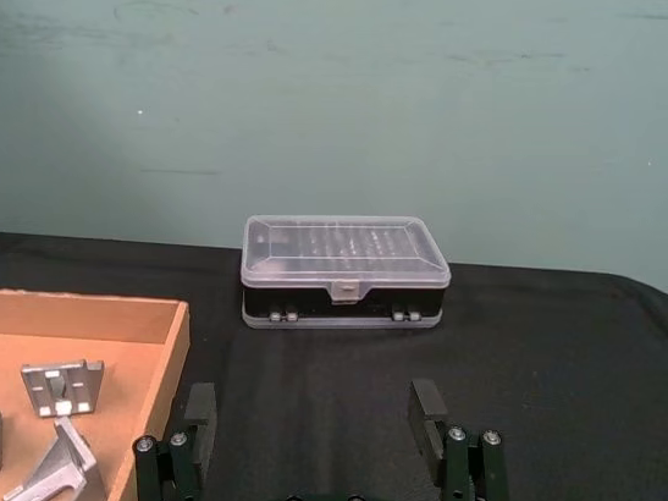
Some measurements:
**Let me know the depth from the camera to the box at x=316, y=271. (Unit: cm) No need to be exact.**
35

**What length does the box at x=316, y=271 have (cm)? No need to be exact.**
15

